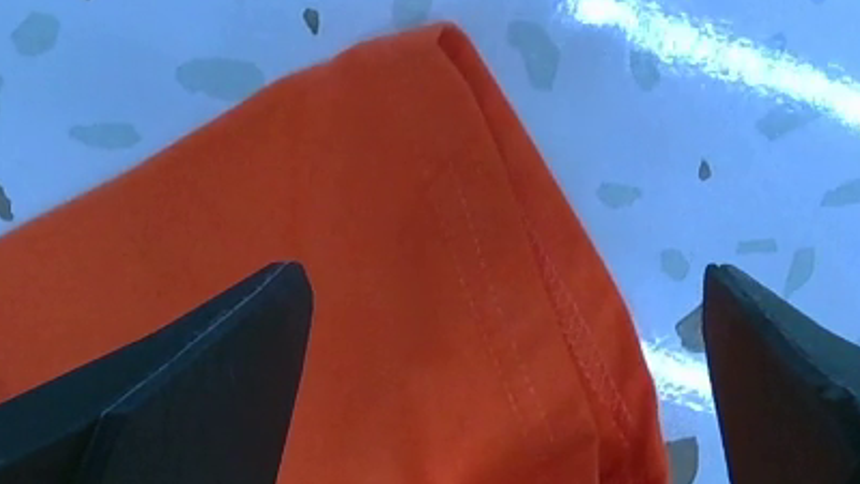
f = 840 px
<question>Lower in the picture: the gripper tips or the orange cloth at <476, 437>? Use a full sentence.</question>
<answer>The orange cloth at <476, 437> is lower in the picture.</answer>
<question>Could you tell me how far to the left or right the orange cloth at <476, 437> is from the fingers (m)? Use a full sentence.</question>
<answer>The left-right offset of the orange cloth at <476, 437> with respect to the end effector is 0.011 metres to the left.</answer>
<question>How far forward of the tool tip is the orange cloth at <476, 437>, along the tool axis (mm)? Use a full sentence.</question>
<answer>The approach depth from the fingertips to the orange cloth at <476, 437> is about 9 millimetres.</answer>
